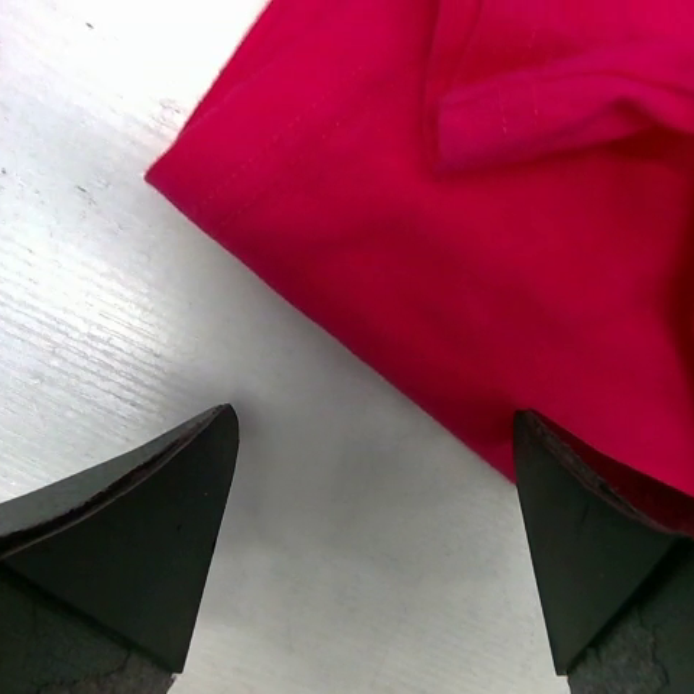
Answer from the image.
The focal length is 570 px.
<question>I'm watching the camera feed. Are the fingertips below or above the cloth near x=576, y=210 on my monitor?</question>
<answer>below</answer>
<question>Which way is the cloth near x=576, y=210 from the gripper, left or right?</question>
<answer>right</answer>
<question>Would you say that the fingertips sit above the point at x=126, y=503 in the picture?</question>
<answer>yes</answer>
